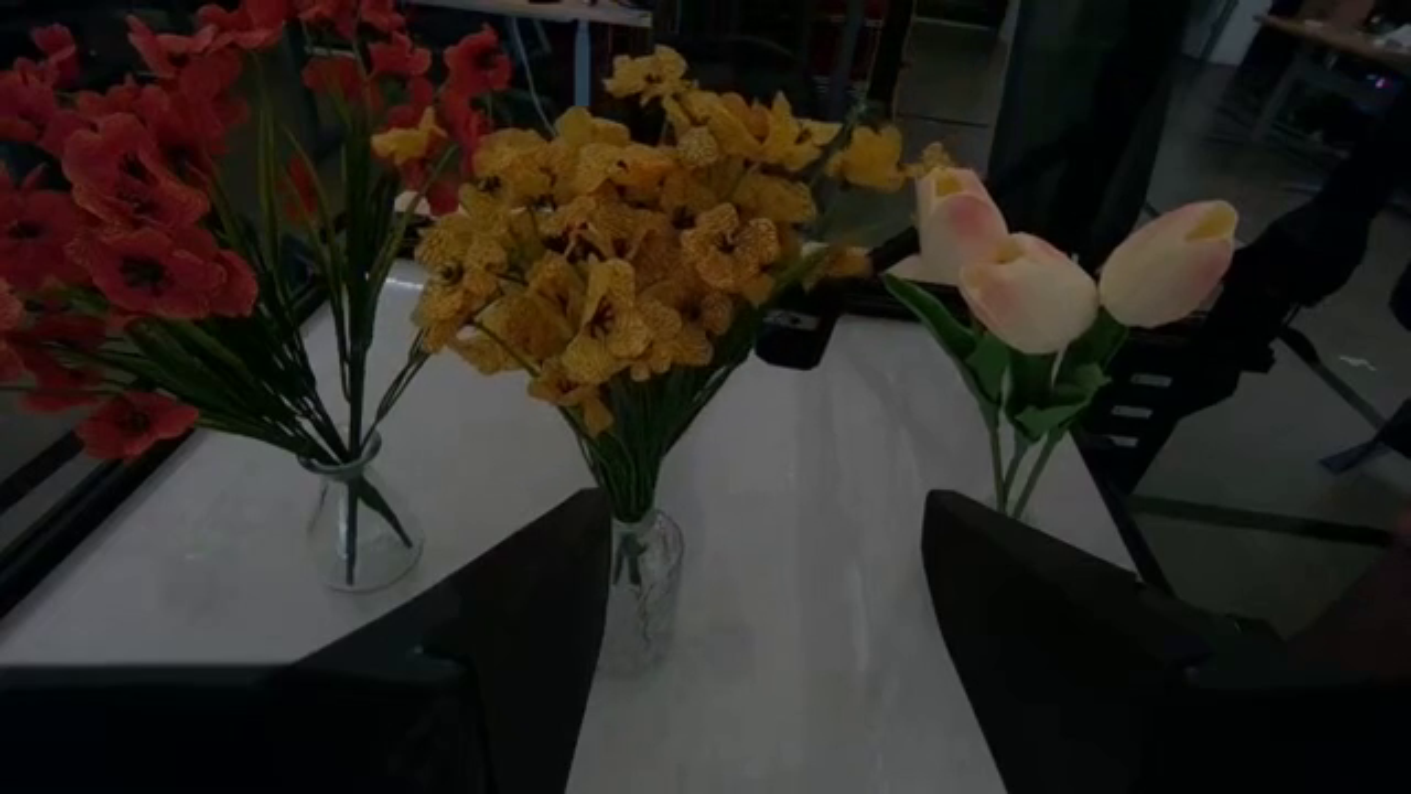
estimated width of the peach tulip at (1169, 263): 2.9 centimeters
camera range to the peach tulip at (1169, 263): 22.1 centimeters
